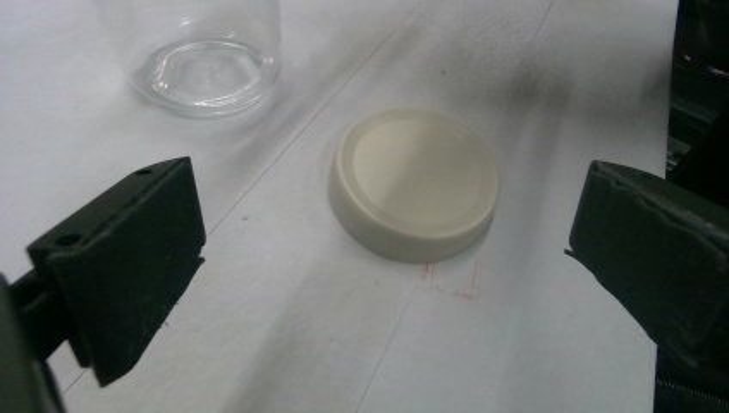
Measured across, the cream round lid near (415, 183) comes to 81 mm.
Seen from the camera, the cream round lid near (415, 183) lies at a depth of 174 mm.
